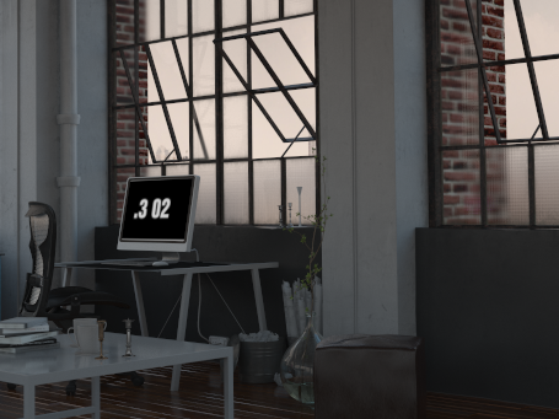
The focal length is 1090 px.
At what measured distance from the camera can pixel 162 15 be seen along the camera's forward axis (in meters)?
7.92

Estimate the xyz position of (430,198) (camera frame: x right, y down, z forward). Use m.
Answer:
(0.86, -0.06, 6.21)

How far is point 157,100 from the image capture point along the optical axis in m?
7.97

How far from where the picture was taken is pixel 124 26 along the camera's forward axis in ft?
27.1

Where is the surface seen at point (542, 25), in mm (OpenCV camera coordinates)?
(1376, -965, 5638)

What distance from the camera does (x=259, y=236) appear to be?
7009mm

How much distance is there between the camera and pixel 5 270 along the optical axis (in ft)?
26.9

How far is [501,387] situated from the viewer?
574 centimetres

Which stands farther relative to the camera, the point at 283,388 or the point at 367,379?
the point at 283,388

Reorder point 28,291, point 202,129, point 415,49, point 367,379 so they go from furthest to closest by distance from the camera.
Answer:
point 202,129 → point 28,291 → point 415,49 → point 367,379

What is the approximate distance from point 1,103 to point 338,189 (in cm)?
319

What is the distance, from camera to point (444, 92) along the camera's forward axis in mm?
6164

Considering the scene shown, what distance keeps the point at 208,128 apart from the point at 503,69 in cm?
242

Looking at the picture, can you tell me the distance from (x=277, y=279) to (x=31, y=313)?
154cm

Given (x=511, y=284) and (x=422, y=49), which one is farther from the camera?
(x=422, y=49)

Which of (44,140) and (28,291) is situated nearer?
(28,291)

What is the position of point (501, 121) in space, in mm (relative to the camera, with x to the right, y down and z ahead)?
(1239, -494, 6030)

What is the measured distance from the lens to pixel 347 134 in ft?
20.5

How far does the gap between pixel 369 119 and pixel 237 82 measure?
1510mm

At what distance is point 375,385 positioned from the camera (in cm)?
489

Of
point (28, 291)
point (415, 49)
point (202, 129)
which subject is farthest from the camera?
point (202, 129)

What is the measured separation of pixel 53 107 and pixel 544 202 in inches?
153

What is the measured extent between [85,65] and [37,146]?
75cm
